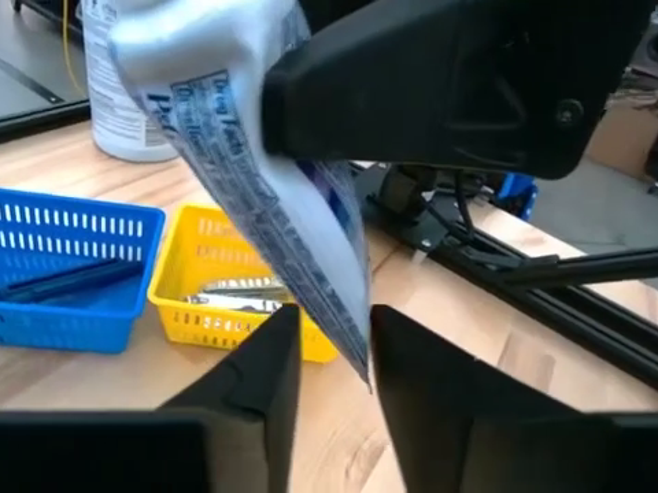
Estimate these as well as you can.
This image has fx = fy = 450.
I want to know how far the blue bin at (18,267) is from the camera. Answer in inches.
13.0 in.
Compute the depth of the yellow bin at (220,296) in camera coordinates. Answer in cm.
35.2 cm.
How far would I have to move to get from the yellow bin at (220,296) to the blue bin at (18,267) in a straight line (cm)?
16.0 cm.
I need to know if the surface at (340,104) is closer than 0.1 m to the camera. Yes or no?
Yes.
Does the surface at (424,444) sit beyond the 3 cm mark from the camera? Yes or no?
Yes.
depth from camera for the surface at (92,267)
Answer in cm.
34.1 cm.
